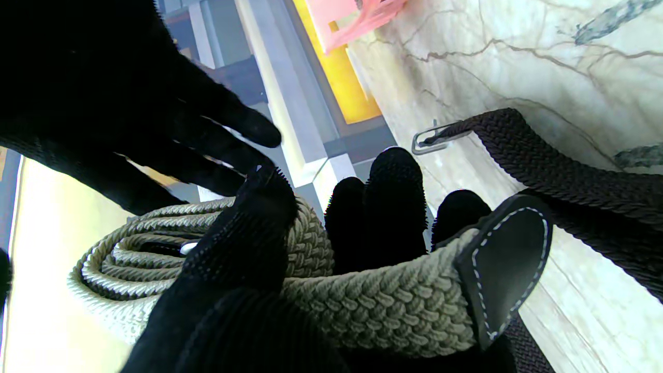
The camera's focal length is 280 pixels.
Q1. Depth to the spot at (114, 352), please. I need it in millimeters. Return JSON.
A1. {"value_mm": 373}

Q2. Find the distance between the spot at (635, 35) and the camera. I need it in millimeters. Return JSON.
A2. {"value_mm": 101}

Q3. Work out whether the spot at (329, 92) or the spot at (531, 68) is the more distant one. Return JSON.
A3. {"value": "spot at (329, 92)"}

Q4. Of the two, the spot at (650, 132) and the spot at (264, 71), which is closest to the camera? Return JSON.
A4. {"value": "spot at (650, 132)"}

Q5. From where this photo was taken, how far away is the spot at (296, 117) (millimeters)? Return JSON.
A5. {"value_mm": 494}

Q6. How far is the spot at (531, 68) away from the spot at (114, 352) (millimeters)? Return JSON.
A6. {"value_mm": 528}

